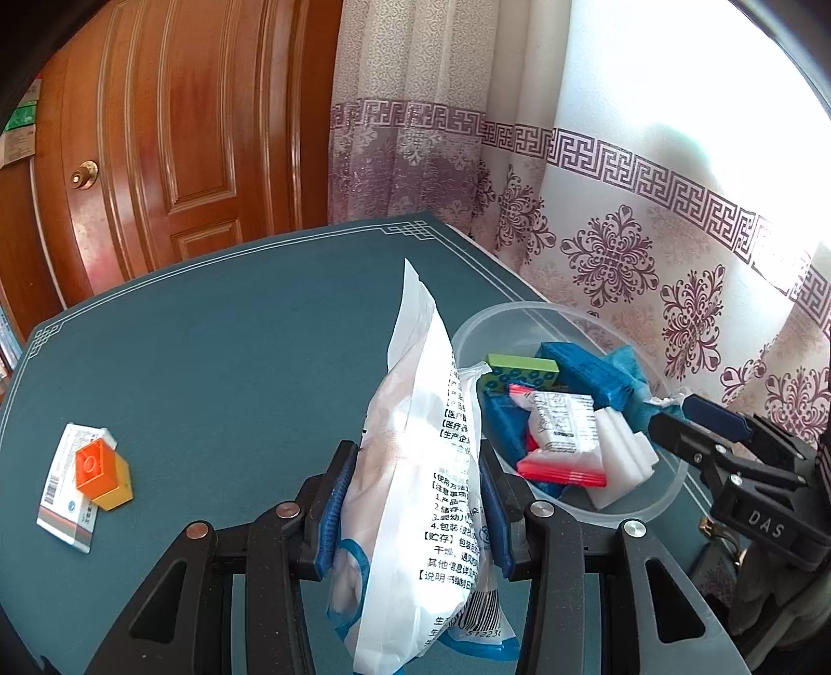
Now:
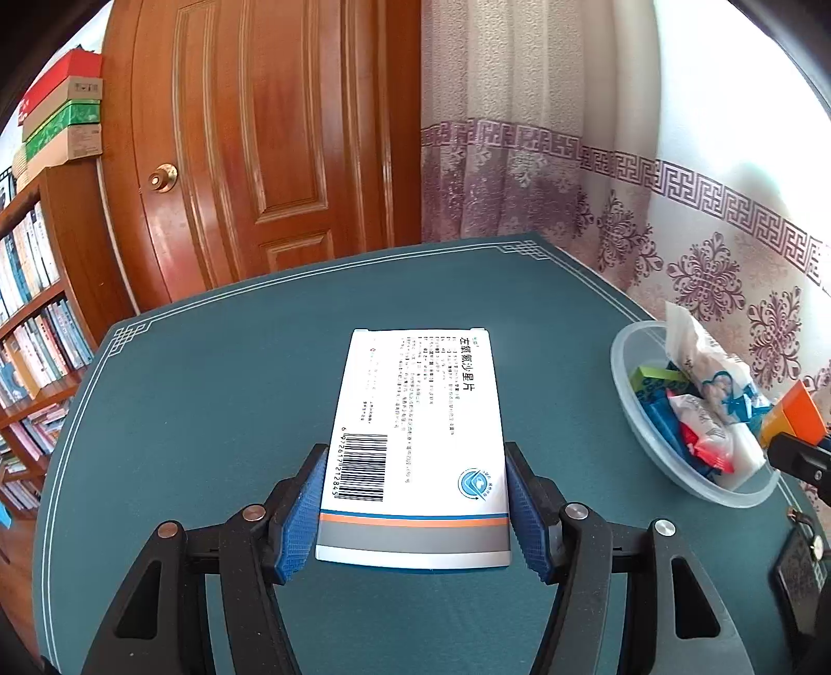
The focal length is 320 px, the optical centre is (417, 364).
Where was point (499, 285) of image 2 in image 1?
[364, 269]
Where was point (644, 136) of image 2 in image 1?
[546, 106]
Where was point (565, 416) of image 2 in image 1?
hidden
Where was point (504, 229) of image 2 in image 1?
[393, 210]
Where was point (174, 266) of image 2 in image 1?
[95, 260]
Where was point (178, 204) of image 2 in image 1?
[98, 200]
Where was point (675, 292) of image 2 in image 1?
[572, 270]
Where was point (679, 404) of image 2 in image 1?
[522, 404]
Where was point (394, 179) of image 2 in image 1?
[303, 165]
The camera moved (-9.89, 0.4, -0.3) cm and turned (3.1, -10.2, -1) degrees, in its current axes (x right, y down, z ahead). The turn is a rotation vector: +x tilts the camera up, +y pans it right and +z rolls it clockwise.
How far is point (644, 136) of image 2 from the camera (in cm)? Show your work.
Same point in image 1: (546, 106)
Lens distortion: too large to triangulate
Depth: about 28.8 cm
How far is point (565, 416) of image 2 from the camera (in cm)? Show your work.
Same point in image 1: hidden, so can't triangulate
Depth: about 23.7 cm
